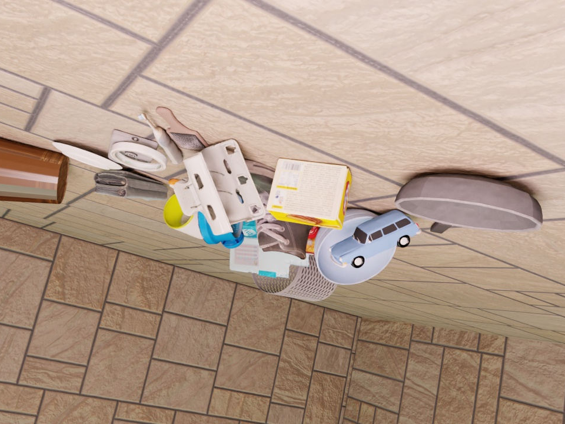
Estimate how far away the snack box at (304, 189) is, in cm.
79.4
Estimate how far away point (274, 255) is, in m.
1.241
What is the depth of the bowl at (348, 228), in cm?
98.4
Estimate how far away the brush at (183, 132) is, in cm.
76.7
